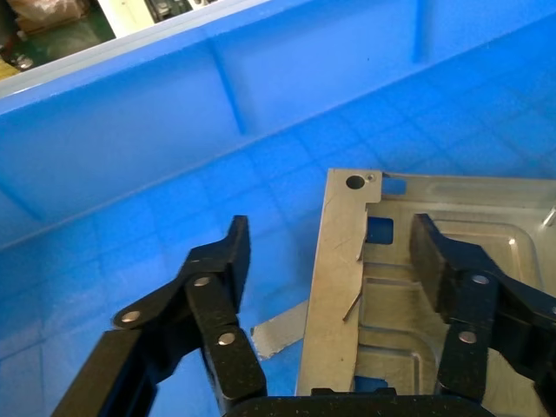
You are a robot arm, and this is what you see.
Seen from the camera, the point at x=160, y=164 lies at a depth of 252 millimeters.
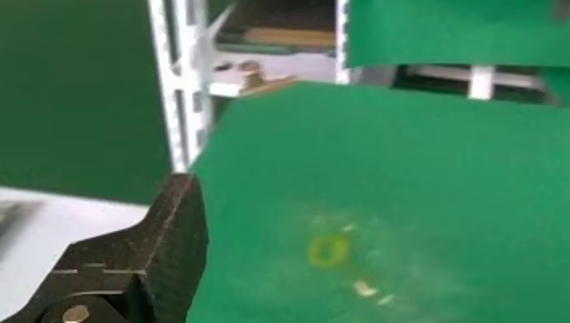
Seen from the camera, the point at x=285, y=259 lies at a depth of 543 millimeters.
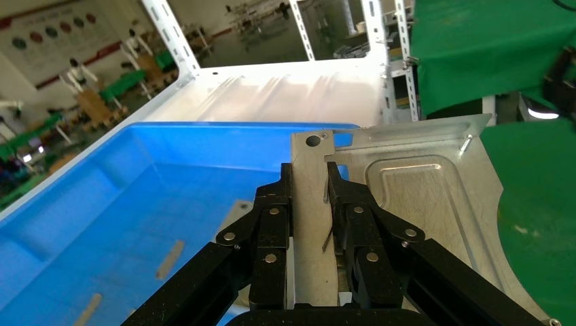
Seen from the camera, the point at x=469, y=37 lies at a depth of 1326 millimeters.
